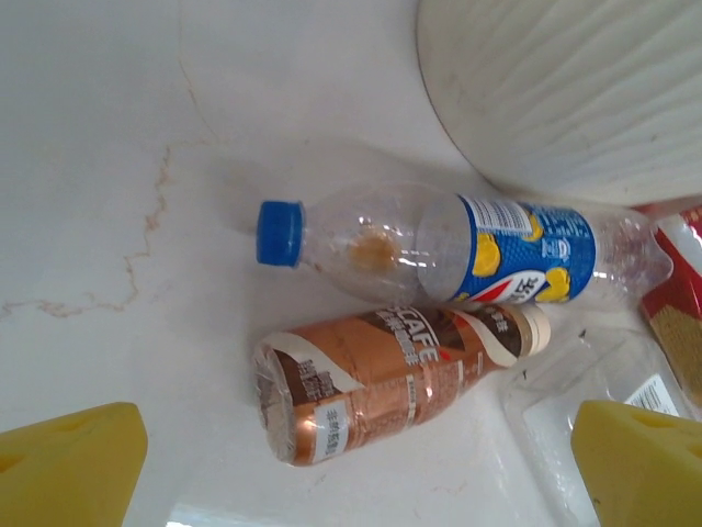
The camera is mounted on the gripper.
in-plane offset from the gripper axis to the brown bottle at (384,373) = 0.01 metres to the right, 0.05 metres down
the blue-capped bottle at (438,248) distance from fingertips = 0.13 metres
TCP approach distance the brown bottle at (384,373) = 0.07 metres
